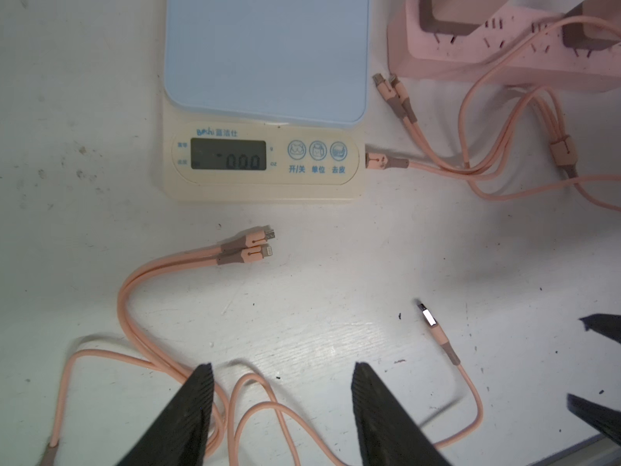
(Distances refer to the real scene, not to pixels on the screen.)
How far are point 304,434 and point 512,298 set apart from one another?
0.675 feet

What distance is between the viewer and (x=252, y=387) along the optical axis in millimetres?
184

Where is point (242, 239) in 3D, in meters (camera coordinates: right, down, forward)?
(-0.049, 0.004, 0.181)

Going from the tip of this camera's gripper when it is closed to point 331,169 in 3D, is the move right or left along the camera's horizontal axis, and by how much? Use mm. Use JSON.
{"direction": "right", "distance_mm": 23}

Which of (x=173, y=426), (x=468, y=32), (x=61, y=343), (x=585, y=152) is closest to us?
(x=173, y=426)

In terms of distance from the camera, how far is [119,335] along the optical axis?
0.528 ft

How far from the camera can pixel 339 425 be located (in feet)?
0.663

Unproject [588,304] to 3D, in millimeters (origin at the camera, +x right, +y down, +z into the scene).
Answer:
(254, 61, 270)

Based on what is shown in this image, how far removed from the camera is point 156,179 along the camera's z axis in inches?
6.58

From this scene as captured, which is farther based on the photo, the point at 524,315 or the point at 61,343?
the point at 524,315

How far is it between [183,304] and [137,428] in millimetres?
80

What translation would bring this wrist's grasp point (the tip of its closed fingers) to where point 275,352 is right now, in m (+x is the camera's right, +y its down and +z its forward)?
(-0.017, 0.032, 0.093)

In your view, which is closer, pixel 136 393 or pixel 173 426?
pixel 173 426

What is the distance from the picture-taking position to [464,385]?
0.763ft

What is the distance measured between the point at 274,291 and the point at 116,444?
0.137 meters

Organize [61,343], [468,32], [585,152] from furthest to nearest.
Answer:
[585,152] > [468,32] > [61,343]

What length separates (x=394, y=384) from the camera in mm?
215

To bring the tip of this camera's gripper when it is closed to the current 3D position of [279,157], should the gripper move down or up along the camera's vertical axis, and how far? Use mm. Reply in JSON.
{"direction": "up", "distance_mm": 96}

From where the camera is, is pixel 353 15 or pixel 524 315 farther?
pixel 524 315

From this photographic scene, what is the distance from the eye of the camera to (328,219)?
20.1cm

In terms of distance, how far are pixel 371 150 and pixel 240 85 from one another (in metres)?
0.109

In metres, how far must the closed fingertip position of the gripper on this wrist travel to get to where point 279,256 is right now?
0.101

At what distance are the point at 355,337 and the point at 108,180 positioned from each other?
0.203 m

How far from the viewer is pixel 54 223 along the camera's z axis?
15.0 cm

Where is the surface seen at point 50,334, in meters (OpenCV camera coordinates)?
(-0.164, 0.060, 0.149)

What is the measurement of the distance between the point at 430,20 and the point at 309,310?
20.8 cm

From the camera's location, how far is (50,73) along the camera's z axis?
0.150m
